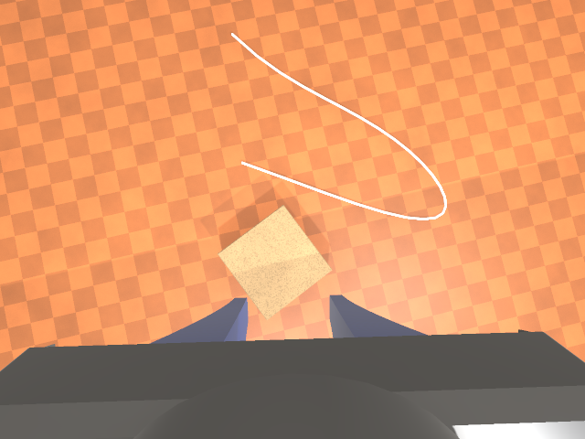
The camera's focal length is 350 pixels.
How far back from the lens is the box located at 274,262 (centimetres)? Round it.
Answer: 37
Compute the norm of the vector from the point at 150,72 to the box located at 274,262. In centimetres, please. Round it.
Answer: 27
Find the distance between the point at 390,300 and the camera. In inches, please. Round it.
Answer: 16
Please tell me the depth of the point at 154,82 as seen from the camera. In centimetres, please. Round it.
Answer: 42
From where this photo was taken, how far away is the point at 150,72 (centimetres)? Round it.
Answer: 42
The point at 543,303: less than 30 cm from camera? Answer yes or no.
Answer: no
